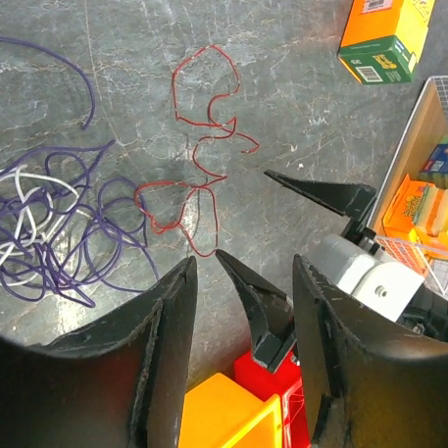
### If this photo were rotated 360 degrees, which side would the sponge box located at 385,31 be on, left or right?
right

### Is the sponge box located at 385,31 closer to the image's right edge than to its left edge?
yes

